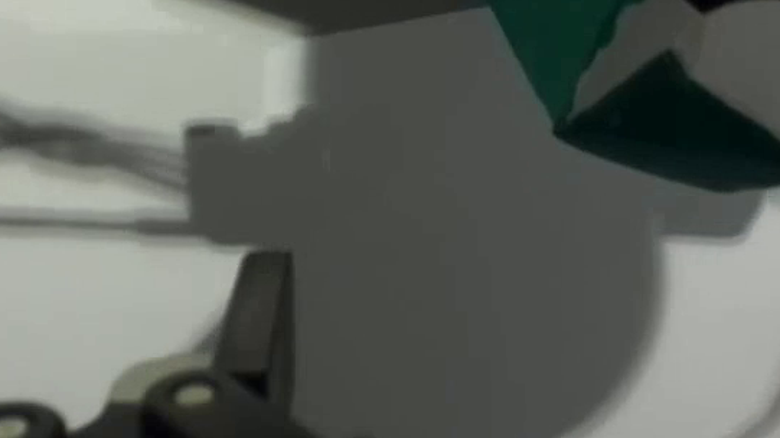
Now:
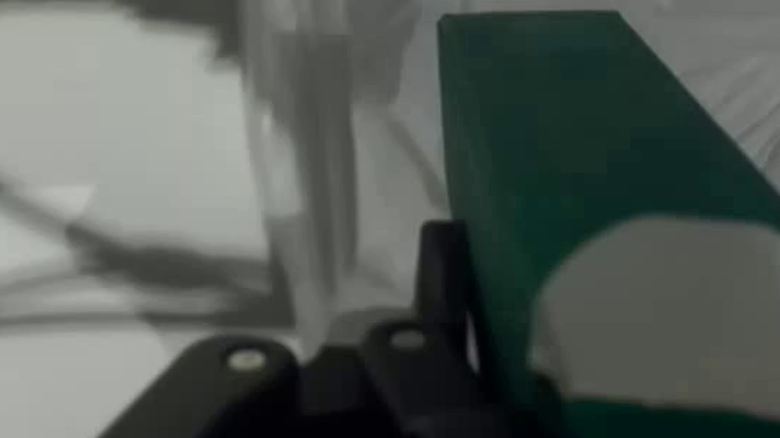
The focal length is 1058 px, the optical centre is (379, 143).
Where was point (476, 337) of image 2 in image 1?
moved
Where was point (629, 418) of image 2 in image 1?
on the gripper
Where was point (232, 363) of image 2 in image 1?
on the gripper
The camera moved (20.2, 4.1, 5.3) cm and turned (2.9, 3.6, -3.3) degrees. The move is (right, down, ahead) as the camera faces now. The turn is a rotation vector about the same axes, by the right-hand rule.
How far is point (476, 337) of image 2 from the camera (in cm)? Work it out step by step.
Match in image 1: it moved, so can't triangulate
Depth by eye ~ 14.2 cm
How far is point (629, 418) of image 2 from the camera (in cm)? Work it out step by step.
Match in image 1: it moves with the camera, so can't triangulate
Depth by eye ~ 10.3 cm
